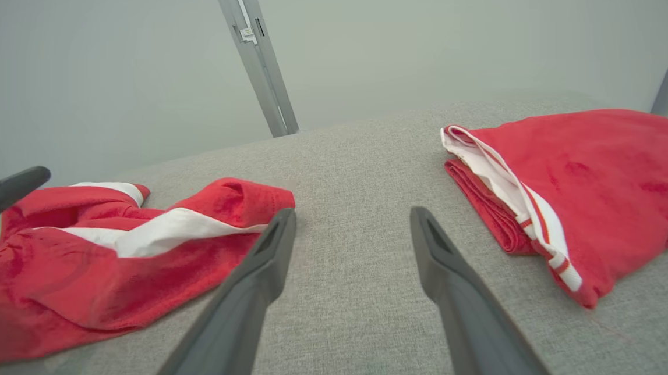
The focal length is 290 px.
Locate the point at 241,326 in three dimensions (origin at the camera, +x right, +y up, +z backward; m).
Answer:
(-0.022, -0.033, -0.067)

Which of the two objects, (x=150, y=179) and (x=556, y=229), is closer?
(x=556, y=229)

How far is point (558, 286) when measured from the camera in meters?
0.16

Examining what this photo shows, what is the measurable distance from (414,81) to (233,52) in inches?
15.61

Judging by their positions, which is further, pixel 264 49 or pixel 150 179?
pixel 264 49

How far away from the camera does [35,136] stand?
706 mm

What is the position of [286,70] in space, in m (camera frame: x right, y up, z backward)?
(-0.105, 0.257, -0.640)

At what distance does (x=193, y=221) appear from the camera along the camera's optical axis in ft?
0.62

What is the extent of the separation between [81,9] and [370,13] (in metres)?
0.56

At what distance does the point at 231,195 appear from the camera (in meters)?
0.20

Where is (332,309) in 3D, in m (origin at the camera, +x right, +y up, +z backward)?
(-0.001, -0.079, -0.182)

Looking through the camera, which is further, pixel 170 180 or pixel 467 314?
pixel 170 180

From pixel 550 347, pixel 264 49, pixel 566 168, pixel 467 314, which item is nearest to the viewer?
pixel 467 314

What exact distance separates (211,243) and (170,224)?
0.03 meters

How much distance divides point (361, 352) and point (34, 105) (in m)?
0.92

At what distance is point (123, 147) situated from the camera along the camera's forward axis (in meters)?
0.73

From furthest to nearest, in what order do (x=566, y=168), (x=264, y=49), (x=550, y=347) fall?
1. (x=264, y=49)
2. (x=566, y=168)
3. (x=550, y=347)

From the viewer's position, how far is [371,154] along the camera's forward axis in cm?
31.7

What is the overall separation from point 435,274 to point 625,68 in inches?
33.71

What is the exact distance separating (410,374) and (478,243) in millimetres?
98

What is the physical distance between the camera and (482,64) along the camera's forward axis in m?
0.61

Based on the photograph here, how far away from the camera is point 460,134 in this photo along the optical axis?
0.851 ft

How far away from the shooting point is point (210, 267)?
0.690 ft
